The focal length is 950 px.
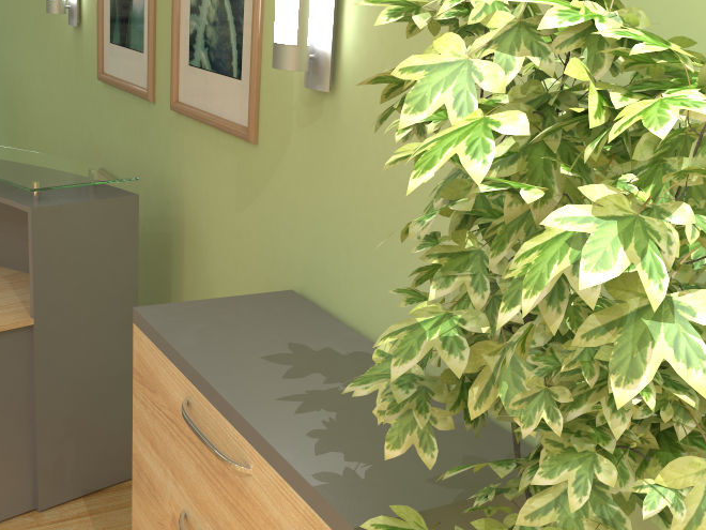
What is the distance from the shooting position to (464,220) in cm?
129

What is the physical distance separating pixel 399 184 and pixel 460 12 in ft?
2.60

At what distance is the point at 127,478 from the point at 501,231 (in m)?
2.62

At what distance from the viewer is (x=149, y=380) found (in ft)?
7.75

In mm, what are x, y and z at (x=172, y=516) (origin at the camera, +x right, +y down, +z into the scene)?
(-439, 611, 2294)

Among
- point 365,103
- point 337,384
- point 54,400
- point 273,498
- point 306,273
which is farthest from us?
point 54,400

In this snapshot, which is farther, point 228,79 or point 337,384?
point 228,79

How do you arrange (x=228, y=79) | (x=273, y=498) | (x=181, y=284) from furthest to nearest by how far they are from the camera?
(x=181, y=284)
(x=228, y=79)
(x=273, y=498)

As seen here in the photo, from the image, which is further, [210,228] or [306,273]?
[210,228]

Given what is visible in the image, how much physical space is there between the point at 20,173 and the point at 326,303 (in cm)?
124

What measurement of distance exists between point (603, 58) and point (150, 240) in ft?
9.66

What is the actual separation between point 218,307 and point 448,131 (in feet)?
5.09

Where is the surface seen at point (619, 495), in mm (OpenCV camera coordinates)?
(375, 324, 1350)

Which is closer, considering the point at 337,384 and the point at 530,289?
the point at 530,289

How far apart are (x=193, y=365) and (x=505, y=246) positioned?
1.10 meters

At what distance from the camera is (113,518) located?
3229 mm

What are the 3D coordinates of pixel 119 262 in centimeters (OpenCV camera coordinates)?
(-80, -1, 320)

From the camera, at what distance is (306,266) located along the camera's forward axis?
261cm

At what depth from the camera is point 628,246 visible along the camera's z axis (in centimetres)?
84

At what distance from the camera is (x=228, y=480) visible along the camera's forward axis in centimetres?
196

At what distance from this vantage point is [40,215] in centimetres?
294

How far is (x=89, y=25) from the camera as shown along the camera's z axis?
4215mm

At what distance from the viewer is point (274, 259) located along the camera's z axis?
2.78 metres
